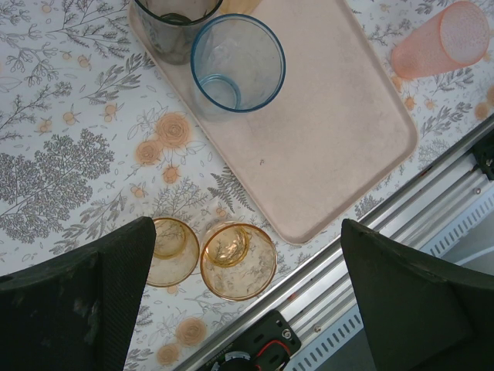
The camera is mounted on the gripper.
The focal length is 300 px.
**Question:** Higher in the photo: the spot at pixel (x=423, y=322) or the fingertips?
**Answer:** the fingertips

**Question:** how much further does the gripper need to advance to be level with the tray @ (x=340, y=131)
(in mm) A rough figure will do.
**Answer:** 260 mm

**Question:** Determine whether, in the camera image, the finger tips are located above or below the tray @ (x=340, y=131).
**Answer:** below

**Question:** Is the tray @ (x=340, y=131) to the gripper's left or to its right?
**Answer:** right

